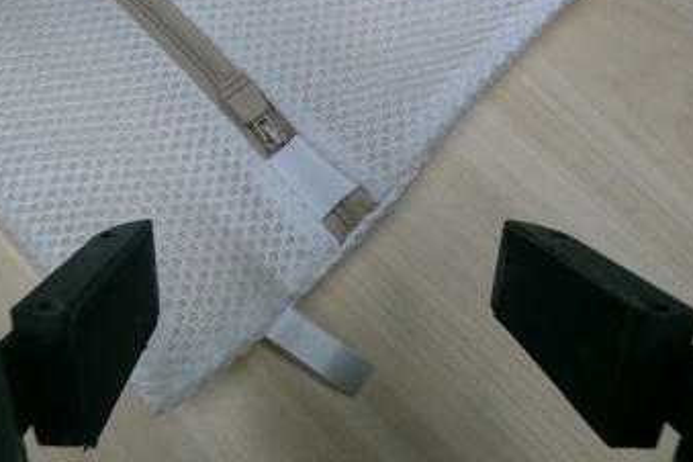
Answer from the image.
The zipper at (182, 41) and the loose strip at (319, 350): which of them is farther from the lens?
The zipper
